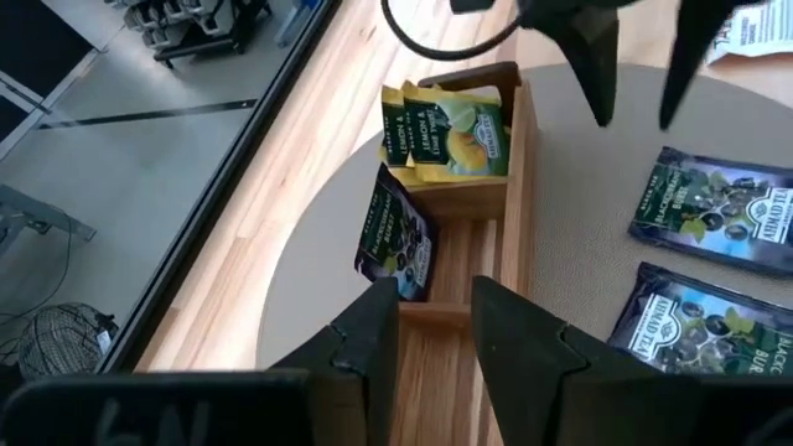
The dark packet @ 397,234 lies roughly 5 inches from the fingertips.
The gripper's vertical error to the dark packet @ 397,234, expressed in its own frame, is 1 inch down.
